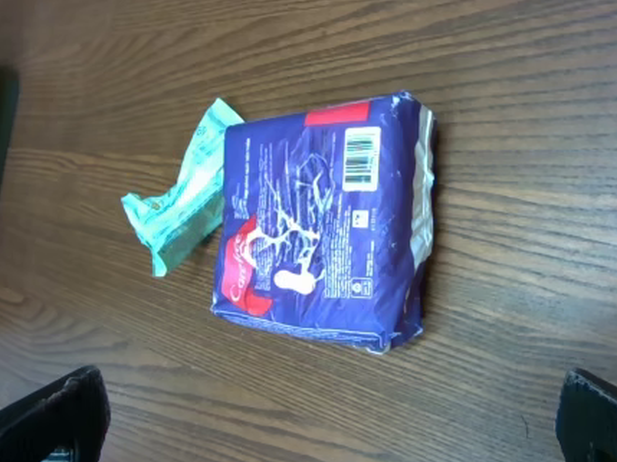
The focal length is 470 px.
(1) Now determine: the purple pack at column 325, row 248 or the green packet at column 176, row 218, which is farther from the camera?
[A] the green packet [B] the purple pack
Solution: A
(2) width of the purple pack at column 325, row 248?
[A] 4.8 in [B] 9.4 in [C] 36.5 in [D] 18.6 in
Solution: A
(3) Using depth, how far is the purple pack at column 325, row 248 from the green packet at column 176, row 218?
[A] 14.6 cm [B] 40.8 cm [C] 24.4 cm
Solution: A
